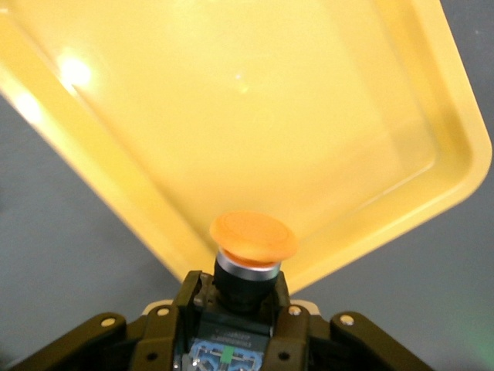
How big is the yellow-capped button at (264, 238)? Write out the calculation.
Actual size ≈ 3.8 cm
Opposite edges: (213, 238), (296, 238)
Size in the image = 296 - 213 = 83 px
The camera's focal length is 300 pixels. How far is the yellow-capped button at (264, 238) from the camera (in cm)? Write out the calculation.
Depth = focal length · actual size / size in the image = 300 · 3.8 / 83 = 13.7 cm
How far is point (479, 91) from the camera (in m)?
0.236
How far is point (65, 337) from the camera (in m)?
0.102
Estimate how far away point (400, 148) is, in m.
0.250
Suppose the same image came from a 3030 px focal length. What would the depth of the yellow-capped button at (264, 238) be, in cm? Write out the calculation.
Depth = focal length · actual size / size in the image = 3030 · 3.8 / 83 = 138.7 cm
